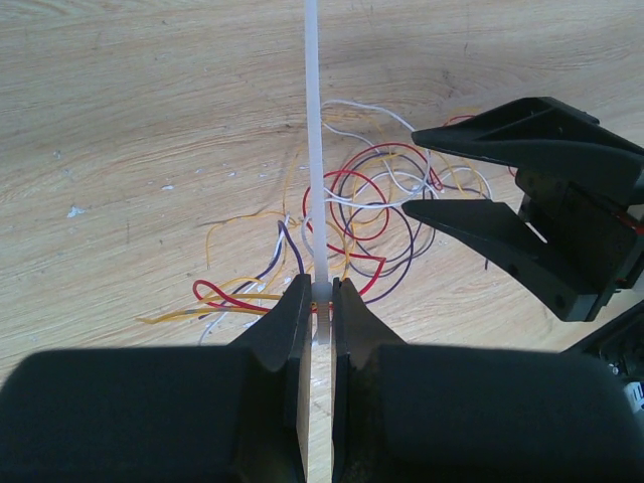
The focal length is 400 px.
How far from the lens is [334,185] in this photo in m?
0.364

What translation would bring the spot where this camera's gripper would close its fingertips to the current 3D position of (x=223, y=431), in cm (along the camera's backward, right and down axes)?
(11.2, -0.3, 0.0)

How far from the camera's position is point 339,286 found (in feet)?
0.422

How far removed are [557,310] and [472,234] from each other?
0.062 meters

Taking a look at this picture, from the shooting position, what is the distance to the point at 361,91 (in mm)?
376

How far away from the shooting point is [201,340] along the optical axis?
0.318 metres

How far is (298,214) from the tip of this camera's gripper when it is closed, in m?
0.206

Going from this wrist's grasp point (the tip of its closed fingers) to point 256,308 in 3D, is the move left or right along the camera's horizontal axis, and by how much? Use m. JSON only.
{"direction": "left", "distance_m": 0.050}

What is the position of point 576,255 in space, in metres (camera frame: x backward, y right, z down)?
(-0.220, 0.143, 0.007)

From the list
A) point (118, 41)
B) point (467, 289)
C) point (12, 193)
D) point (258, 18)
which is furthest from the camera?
point (467, 289)

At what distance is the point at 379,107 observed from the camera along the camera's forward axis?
0.383m

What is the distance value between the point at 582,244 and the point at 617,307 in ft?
1.315

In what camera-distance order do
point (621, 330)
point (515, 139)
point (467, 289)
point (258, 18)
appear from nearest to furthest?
point (515, 139), point (258, 18), point (467, 289), point (621, 330)

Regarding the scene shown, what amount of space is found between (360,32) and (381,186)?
0.149m

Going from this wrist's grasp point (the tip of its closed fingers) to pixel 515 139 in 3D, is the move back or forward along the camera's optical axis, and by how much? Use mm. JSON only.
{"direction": "forward", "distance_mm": 69}

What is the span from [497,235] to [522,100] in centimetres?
8.9

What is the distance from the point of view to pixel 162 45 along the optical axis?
0.309 m

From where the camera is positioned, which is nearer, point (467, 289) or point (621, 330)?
point (467, 289)

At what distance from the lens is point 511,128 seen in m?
0.223

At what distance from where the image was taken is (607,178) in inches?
7.05

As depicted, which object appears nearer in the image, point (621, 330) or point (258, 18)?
point (258, 18)

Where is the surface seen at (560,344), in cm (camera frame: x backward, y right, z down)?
(-47.5, 29.0, 12.4)

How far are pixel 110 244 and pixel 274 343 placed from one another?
0.259 meters

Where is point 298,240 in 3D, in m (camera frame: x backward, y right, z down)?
(-0.350, -0.021, -0.002)

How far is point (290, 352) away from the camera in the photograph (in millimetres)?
78

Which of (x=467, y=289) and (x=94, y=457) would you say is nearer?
(x=94, y=457)

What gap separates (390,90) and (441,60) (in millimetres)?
74
